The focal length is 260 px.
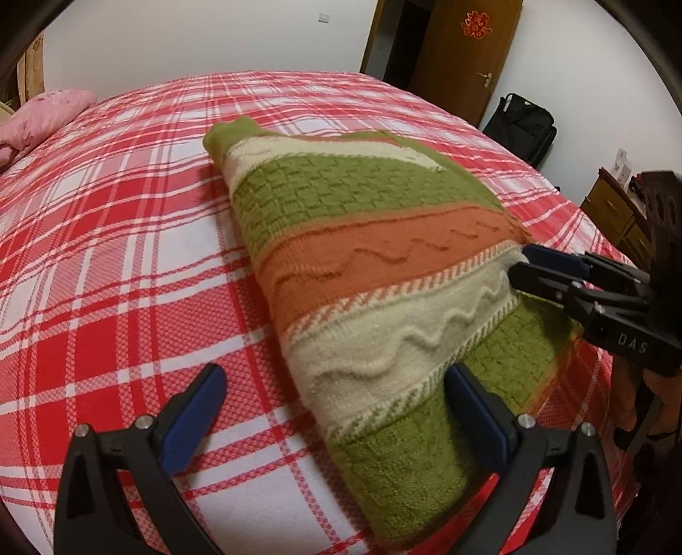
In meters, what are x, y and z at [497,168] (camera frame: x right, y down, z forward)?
(0.314, -0.233, 0.385)

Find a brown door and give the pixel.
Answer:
[464,56]

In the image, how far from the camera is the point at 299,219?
0.349 ft

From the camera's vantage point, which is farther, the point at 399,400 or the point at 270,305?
the point at 270,305

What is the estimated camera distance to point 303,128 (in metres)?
0.290

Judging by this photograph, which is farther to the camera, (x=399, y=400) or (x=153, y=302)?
(x=153, y=302)

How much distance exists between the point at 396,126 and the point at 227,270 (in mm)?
379

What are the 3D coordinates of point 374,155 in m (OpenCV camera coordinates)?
(0.028, -0.093, 0.160)

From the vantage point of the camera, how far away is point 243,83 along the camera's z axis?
514 millimetres

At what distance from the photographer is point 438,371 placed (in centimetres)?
9.5

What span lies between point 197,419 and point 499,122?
248.0cm

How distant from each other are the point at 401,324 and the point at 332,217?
0.175ft

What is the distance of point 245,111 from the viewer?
1.102ft

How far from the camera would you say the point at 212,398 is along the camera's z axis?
3.56 inches

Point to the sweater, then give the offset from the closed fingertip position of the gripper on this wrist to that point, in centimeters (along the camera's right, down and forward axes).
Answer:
(374, 265), offset (1.6, -4.4, -3.2)

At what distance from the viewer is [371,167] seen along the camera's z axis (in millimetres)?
144

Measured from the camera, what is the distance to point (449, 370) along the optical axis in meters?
0.095

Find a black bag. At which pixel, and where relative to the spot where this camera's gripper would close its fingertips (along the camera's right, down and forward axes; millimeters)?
(521,127), offset (1472, -1309, 1193)

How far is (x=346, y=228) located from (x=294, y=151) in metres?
0.068

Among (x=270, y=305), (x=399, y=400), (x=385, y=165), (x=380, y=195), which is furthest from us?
(x=385, y=165)
